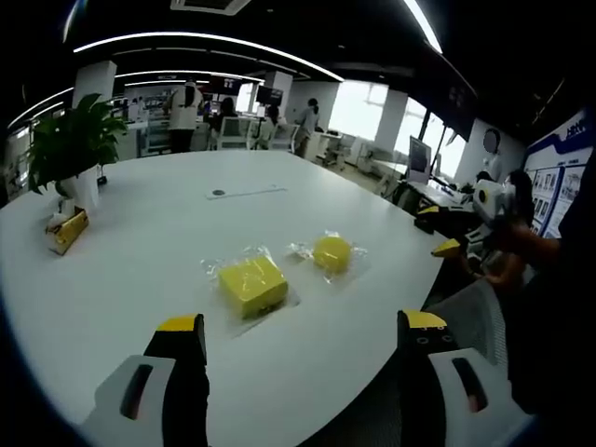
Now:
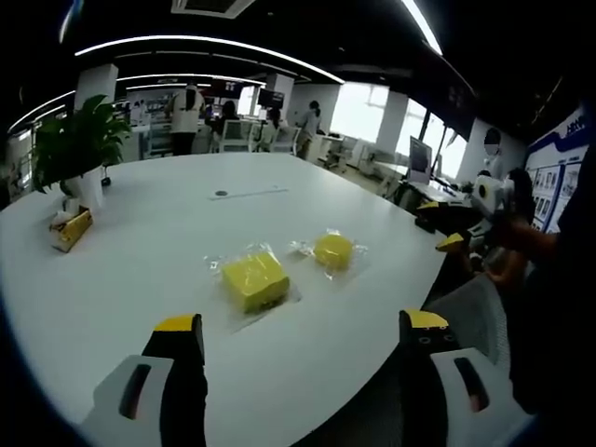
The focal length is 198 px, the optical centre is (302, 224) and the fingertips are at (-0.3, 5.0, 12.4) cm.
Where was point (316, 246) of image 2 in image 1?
[314, 248]
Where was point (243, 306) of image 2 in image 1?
[241, 312]
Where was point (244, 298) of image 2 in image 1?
[242, 304]
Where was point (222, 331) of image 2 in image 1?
[222, 335]
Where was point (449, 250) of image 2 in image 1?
[446, 255]
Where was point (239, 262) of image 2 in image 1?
[236, 266]
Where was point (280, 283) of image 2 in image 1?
[279, 288]
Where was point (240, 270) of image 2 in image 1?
[237, 275]
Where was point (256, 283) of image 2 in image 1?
[254, 288]
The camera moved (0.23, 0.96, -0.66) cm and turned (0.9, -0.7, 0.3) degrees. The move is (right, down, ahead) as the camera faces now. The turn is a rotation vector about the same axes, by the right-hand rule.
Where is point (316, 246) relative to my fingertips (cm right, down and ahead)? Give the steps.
Match in image 1: (314, 248)
Lens distortion: small
Corrected for the turn = (314, 248) rotated by (-0.9, 0.7, -0.3) degrees = (317, 251)
Disparity in y = 251 − 246 = 5 px, too small to triangulate
Depth ≈ 39.2 cm
Right of the camera = (x − centre x) × depth ÷ focal length = (316 − 302) × 39.2 ÷ 198 = 2.8 cm
Down from the camera = (y − centre y) × depth ÷ focal length = (246 − 224) × 39.2 ÷ 198 = 4.4 cm
Offset = (right, down, depth) − fingertips = (2.8, 4.4, 39.2) − (-0.3, 5.0, 12.4) = (3.1, -0.6, 26.8) cm
Between the fingers? no
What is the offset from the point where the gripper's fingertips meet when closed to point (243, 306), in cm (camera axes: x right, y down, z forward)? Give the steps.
Match in image 1: (241, 312)
Lens distortion: small
Corrected for the turn = (241, 312) rotated by (-0.9, 0.7, -0.3) degrees = (244, 316)
Disparity in y = 316 − 306 = 10 px
Pixels from centre = 316 − 224 = 92 px
Depth = (focal length × move down − pixels from centre × move ahead) ÷ disparity = (198 × 0.96 − 92 × (-0.66)) ÷ 10 = (190.08 − (-60.72)) ÷ 10 = 250.8 ÷ 10 = 25.1 cm
Right of the camera ≈ -8.2 cm
Down from the camera ≈ 11.5 cm
Offset = (right, down, depth) − fingertips = (-8.2, 11.5, 25.1) − (-0.3, 5.0, 12.4) = (-7.9, 6.5, 12.7) cm
Between the fingers? no
